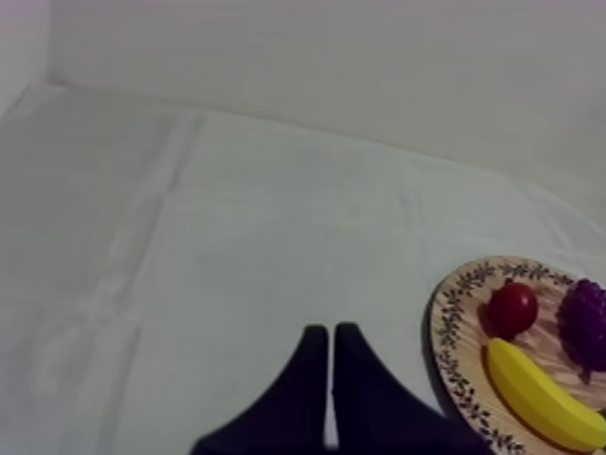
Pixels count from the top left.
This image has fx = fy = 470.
**Question:** Depth estimate for the board located at x=443, y=352, please. In centimetres, please.
**Answer:** The depth is 36.9 centimetres.

**Question:** Is the point at x=514, y=196 farther from the camera than the point at x=127, y=237, or is it the other way around?
**Answer:** The point at x=514, y=196 is the farther one.

**Question:** How much depth separates the point at x=48, y=188 from the point at x=582, y=40 (centimetres)?
**Answer:** By about 17.0 centimetres.

**Question:** Estimate depth: the point at x=145, y=252. In centimetres, please.
**Answer:** I'd say 40.2 centimetres.

**Question:** The point at x=485, y=186 or the point at x=18, y=242: which one is farther away from the camera?
**Answer:** I think the point at x=485, y=186.

**Question:** Calculate the distance from the point at x=18, y=242 to the board located at x=443, y=352. In centimetres, please.
**Answer:** 38.7 centimetres or so.

**Question:** How far is the point at x=485, y=186 away from the point at x=582, y=40 (centimetres)?
**Answer:** I'd say 30.0 centimetres.

